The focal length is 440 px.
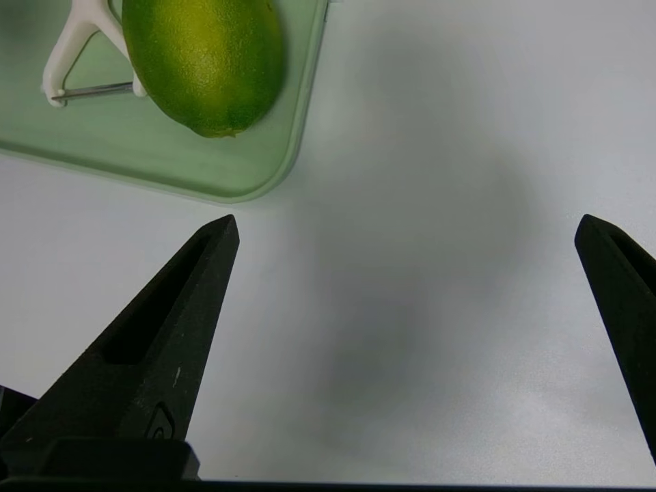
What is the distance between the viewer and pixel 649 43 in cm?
17.9

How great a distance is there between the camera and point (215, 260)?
0.344ft

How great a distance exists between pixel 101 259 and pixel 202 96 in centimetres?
13.4

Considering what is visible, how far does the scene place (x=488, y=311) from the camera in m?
0.201

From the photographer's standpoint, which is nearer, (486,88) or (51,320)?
(486,88)

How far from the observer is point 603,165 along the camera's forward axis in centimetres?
18.5

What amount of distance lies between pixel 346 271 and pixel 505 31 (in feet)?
0.444

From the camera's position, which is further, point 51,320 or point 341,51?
point 51,320

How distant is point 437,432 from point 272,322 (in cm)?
9.9

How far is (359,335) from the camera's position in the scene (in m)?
0.221

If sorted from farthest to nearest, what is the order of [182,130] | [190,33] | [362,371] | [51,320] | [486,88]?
1. [51,320]
2. [182,130]
3. [362,371]
4. [486,88]
5. [190,33]

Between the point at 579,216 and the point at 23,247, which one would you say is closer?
the point at 579,216

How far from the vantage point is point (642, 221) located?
18.0 centimetres

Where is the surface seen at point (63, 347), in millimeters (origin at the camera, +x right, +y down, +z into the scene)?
(-158, 61, 278)

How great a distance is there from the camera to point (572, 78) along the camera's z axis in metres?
0.188

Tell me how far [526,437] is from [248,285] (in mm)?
155

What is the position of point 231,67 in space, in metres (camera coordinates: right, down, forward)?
(-0.039, -0.072, 0.183)

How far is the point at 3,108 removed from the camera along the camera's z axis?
0.287m

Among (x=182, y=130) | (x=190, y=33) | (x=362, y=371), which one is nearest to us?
(x=190, y=33)

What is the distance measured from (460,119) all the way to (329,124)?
0.065 metres

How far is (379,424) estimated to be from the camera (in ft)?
0.715

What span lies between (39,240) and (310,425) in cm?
19.8

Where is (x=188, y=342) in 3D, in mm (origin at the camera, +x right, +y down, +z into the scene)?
(-27, 19, 89)
